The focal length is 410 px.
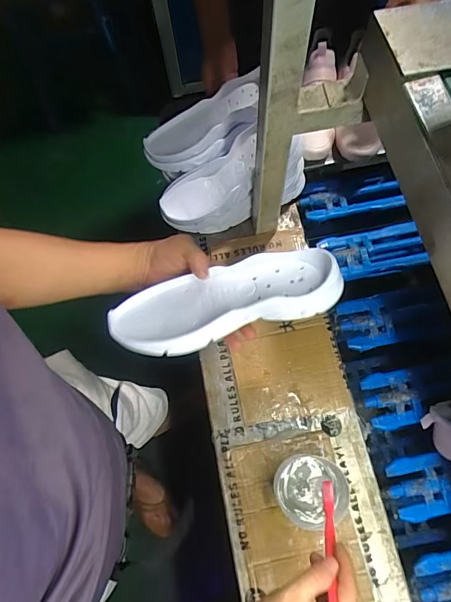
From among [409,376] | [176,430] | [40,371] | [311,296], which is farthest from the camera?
[176,430]

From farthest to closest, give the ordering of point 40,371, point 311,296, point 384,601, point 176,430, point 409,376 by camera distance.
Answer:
point 176,430
point 409,376
point 384,601
point 311,296
point 40,371

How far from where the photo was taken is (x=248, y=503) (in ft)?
2.010

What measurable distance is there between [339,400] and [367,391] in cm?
6.9

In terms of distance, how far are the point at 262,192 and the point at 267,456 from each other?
1.364 feet

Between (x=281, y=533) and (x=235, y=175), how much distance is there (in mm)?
566

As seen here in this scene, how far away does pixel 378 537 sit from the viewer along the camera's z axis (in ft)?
1.964

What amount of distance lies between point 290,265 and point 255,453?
0.316 metres

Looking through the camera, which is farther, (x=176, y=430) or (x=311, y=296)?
(x=176, y=430)

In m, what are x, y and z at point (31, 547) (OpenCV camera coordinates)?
(-0.136, 0.173, 0.284)

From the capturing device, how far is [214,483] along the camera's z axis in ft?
4.405

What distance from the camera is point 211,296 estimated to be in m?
0.502

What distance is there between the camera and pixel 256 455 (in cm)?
63.5

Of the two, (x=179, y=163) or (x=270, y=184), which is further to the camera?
(x=179, y=163)

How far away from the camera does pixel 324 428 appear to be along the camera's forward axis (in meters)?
0.649

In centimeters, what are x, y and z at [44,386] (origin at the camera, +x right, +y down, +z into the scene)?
(-15.2, 7.2, 34.0)

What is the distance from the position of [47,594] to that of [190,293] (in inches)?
12.54

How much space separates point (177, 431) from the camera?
133.0 cm

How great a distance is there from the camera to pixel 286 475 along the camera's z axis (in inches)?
23.29

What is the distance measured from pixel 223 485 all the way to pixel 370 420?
0.269 meters

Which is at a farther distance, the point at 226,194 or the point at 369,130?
the point at 369,130

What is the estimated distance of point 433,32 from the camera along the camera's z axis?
418 millimetres

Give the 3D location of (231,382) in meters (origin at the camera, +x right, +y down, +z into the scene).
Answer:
(0.010, 0.136, 0.682)
